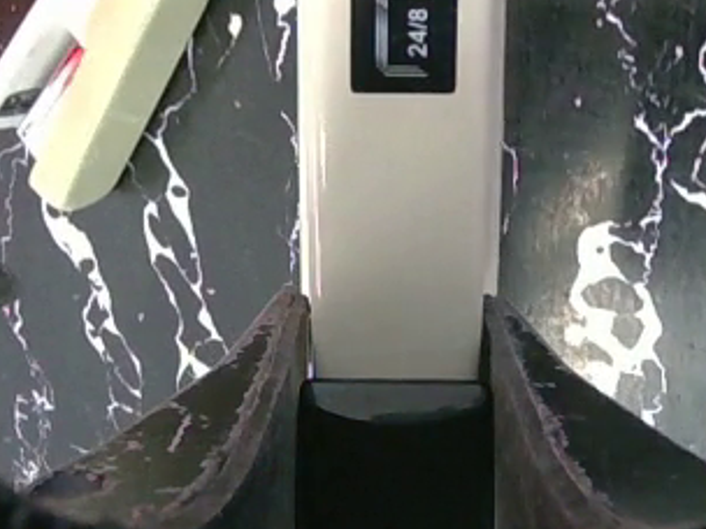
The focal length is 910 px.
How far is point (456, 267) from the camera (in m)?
0.132
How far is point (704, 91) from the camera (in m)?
0.233
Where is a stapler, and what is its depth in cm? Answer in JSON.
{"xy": [80, 80], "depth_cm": 29.8}
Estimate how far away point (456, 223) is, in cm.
13.1
